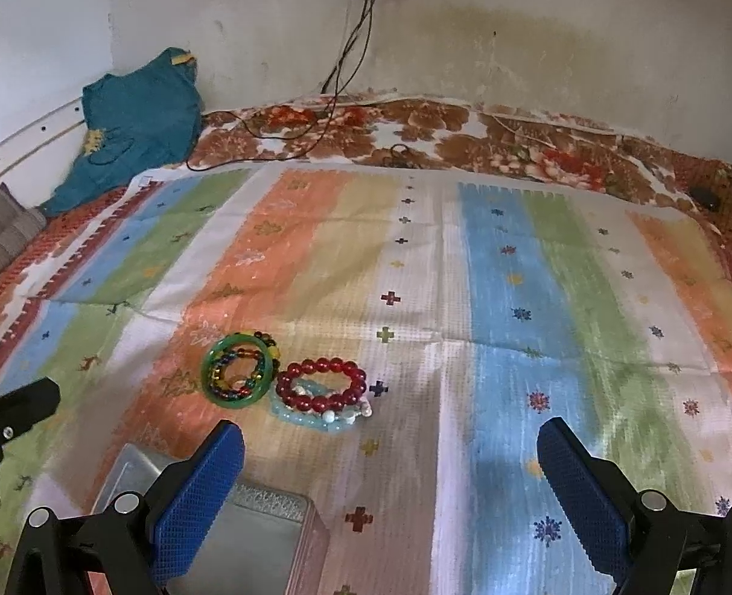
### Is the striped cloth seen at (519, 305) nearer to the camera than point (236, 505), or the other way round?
point (236, 505)

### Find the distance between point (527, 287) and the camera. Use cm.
40.4 cm

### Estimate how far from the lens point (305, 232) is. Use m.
0.501 m

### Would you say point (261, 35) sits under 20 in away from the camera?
no

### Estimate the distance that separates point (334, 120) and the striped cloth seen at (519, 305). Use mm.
687 mm

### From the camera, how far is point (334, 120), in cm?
84.4 cm

